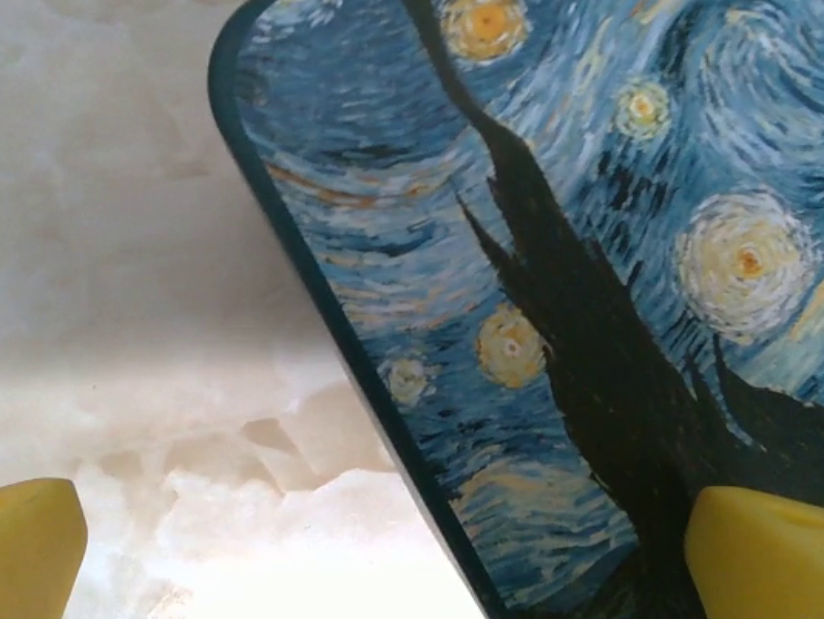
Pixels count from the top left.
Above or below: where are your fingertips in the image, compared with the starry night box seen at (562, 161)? Below.
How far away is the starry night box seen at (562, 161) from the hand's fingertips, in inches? 2.4 in.
